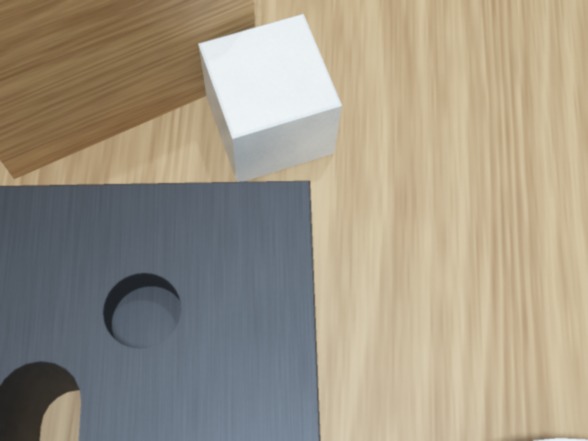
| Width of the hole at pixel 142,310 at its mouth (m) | 0.020 |
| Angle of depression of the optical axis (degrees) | 69 |
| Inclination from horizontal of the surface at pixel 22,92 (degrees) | 90 |
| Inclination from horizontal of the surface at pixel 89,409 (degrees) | 0 |
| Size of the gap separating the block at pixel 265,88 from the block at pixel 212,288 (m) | 0.018 |
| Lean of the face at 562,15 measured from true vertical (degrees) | 90 |
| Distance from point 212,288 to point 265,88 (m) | 0.068 |
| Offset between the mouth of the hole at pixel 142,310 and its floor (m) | 0.013 |
